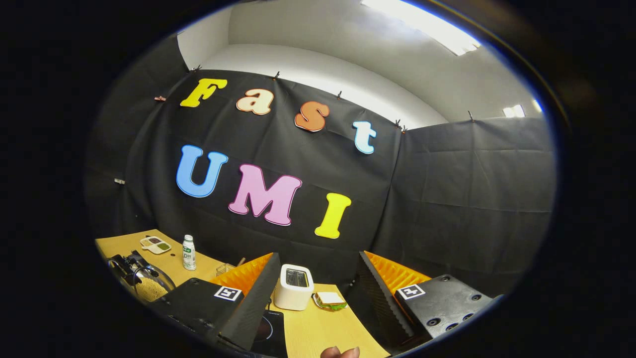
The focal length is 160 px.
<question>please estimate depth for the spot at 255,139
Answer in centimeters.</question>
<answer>Close to 90.1 centimeters.</answer>
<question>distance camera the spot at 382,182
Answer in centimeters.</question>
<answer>109.3 centimeters, roughly.</answer>
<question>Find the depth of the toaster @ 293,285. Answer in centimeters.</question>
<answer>43.3 centimeters, roughly.</answer>
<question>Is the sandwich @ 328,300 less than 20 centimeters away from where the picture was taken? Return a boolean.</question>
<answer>False</answer>
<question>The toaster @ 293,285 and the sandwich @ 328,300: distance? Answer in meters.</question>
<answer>approx 0.191 meters</answer>
